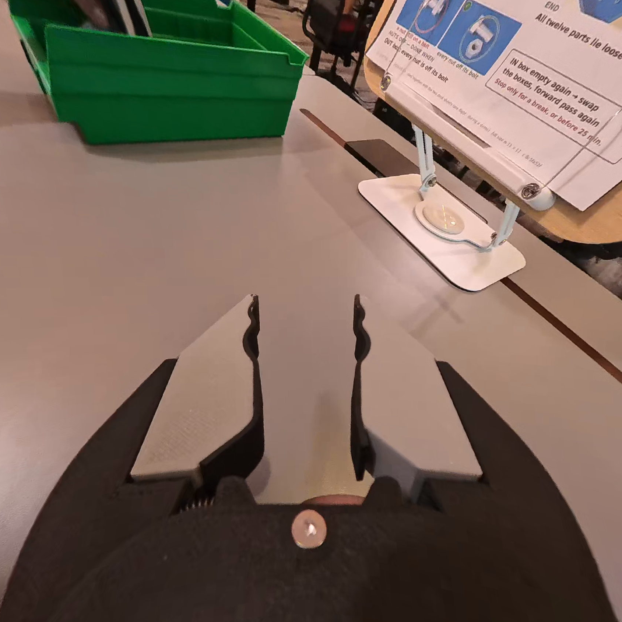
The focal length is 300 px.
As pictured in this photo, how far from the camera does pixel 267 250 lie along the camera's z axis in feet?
1.025

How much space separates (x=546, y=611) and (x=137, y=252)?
1.017 feet

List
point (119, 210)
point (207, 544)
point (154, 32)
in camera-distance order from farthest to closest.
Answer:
point (154, 32) > point (119, 210) > point (207, 544)

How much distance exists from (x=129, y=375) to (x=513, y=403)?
321 millimetres

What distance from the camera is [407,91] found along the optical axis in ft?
1.022

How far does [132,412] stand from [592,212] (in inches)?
12.74

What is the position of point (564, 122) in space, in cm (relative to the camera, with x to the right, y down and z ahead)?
(19.5, -14.4, 24.0)

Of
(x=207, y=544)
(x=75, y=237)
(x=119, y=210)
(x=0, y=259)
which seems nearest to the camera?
(x=207, y=544)

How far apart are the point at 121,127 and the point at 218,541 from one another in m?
0.437

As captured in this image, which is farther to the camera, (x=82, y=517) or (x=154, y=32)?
(x=154, y=32)

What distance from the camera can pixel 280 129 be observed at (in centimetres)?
46.4

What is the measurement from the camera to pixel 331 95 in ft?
2.153

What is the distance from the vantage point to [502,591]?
41 millimetres

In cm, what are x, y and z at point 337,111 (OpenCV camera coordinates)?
(5.1, -38.8, 60.6)

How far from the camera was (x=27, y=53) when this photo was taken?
1.131 feet

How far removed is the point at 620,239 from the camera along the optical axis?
22.7 centimetres

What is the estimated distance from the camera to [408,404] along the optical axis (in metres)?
0.077

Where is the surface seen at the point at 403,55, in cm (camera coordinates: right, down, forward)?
(9.5, -26.3, 32.4)

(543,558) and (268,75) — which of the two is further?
(268,75)

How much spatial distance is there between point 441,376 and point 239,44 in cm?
62.8

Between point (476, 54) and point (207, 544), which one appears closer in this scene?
point (207, 544)

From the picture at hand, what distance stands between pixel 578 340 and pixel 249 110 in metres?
0.507

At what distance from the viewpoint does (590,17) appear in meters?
0.227
